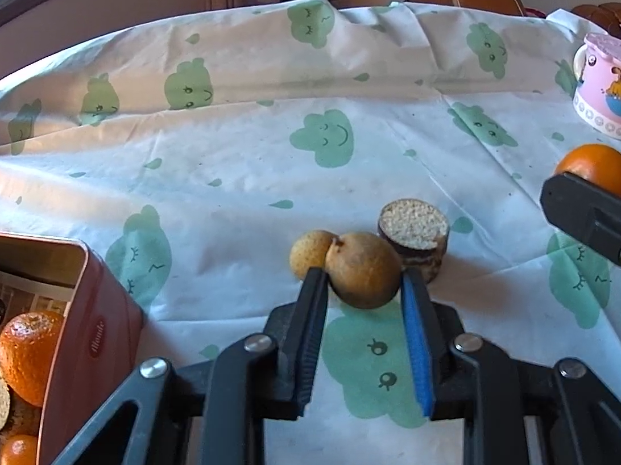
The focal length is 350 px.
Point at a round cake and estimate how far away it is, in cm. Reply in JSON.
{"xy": [414, 236], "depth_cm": 14.5}
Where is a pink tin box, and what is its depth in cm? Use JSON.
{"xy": [83, 327], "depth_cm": 8.7}
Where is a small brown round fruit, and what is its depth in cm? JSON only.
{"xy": [363, 276], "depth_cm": 10.9}
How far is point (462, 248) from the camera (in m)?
0.175
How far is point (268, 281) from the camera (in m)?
0.153
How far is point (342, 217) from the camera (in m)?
0.185
